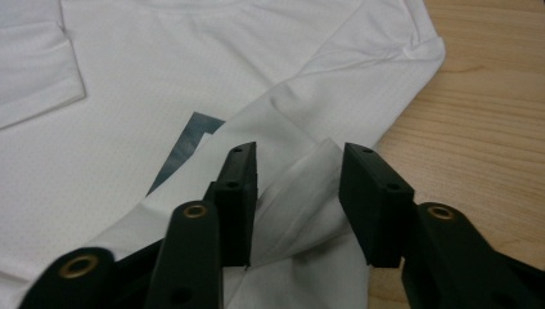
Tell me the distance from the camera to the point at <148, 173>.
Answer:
about 5.3 inches
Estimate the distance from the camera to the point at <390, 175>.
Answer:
about 3.0 inches
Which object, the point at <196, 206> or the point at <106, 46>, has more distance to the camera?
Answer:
the point at <106, 46>
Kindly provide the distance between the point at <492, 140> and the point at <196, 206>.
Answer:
about 5.8 inches
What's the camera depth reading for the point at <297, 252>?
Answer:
about 3.8 inches
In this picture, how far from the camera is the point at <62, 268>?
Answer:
about 2.1 inches
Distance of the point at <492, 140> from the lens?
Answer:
about 5.5 inches
